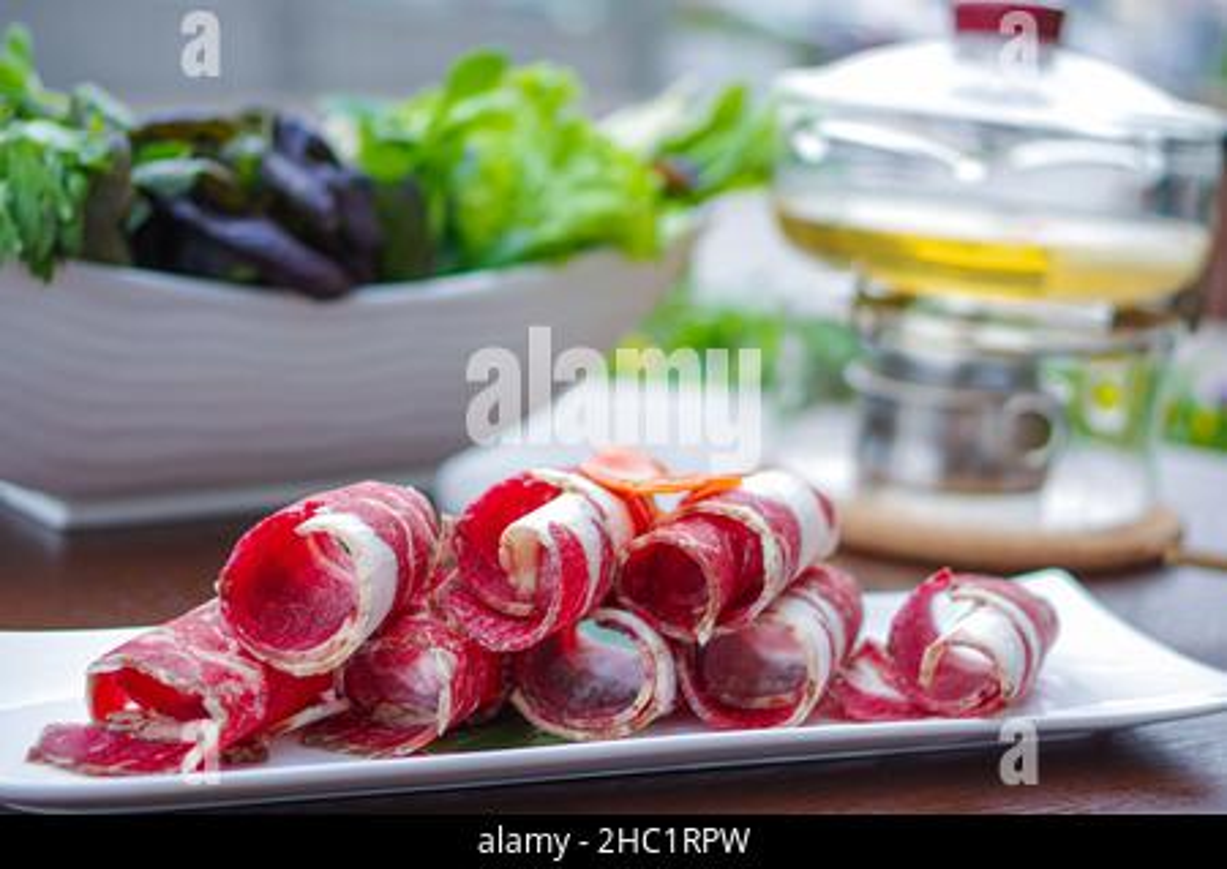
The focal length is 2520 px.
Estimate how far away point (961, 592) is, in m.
0.589
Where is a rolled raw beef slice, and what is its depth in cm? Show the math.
Position in the image: (181, 701)
Endpoints: (31, 750), (328, 676)
Span in pixels = √((328 - 31)² + (750 - 676)²) = 306 px
Actual span ≈ 6.2 cm
Distance from the camera = focal length × actual span / span in pixels = 2520 × 6.2 / 306 = 51.1 cm
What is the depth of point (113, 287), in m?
0.667
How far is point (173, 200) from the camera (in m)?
0.688
